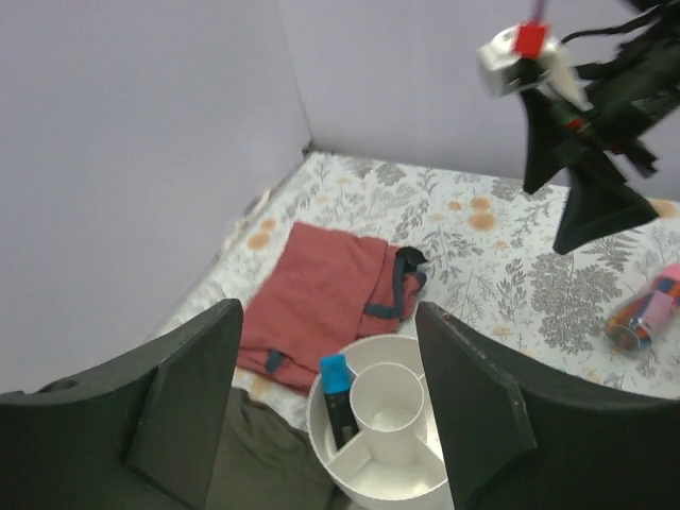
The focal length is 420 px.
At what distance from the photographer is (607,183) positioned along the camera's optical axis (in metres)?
0.299

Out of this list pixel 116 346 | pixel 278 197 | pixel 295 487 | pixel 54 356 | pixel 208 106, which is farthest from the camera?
pixel 278 197

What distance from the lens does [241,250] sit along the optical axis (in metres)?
0.656

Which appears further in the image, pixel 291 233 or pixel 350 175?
pixel 350 175

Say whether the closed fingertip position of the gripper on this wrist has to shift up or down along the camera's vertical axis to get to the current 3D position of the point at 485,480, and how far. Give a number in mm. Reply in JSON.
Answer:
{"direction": "down", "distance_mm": 27}

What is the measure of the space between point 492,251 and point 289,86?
47.7 cm

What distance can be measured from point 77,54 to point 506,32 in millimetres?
428

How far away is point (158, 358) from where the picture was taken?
9.1 centimetres

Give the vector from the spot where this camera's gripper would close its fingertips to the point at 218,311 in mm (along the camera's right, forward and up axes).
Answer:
(-33, -21, 2)

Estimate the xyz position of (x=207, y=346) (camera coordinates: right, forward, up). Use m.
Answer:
(-0.033, 0.112, -0.024)

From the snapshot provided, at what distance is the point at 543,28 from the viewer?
25.7cm

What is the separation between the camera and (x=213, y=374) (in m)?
0.116

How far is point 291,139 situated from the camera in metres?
0.827

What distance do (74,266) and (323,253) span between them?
0.308 meters

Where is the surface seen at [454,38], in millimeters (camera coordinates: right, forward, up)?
(180, 607, 323)

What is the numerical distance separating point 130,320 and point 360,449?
39.2 cm

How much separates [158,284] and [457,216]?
460 mm

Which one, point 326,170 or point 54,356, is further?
point 326,170

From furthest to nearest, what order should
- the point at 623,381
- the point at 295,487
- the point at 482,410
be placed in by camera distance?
the point at 623,381 → the point at 295,487 → the point at 482,410

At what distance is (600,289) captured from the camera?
0.508 m

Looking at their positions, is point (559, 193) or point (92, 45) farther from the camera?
point (559, 193)

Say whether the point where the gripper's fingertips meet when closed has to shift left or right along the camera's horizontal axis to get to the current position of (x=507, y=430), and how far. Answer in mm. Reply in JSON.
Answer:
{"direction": "right", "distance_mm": 33}

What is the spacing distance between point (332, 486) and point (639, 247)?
1.603 feet

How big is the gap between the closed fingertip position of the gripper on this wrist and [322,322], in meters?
0.369

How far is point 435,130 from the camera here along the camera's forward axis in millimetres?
724

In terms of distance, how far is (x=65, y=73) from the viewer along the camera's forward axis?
0.435m

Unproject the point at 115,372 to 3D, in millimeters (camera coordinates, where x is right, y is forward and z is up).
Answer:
(-43, 83, -23)
